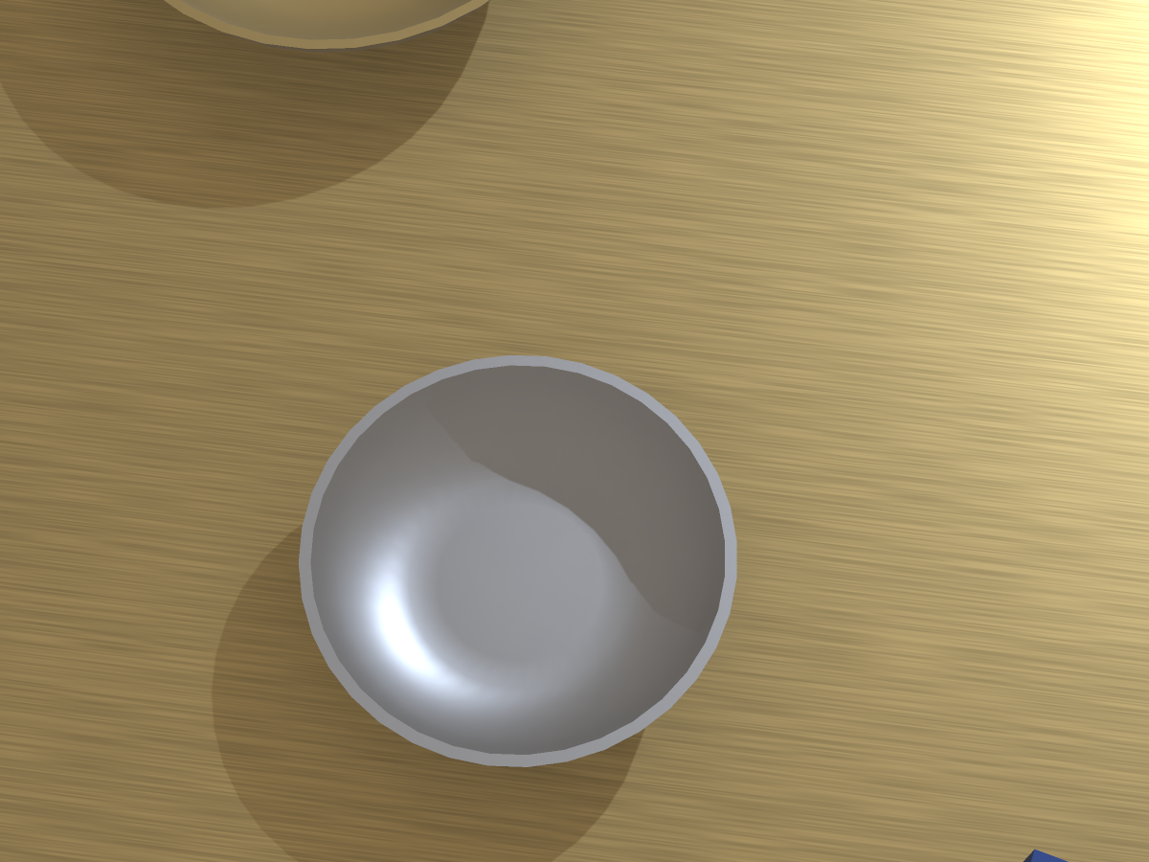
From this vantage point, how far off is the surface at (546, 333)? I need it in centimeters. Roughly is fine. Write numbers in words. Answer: fifty-seven centimetres
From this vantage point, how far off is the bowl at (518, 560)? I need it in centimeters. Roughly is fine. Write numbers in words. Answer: fifty-four centimetres
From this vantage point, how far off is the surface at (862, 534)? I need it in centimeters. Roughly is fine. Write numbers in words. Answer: fifty-five centimetres
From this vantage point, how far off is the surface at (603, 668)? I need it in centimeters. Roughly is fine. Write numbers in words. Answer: fifty-three centimetres
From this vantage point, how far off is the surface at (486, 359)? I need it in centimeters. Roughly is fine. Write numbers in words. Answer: fifty-four centimetres
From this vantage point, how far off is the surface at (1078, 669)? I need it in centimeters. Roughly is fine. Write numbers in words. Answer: fifty-four centimetres
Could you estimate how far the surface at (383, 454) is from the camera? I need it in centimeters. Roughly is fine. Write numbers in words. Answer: fifty-four centimetres
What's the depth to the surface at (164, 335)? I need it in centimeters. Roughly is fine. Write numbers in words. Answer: fifty-seven centimetres
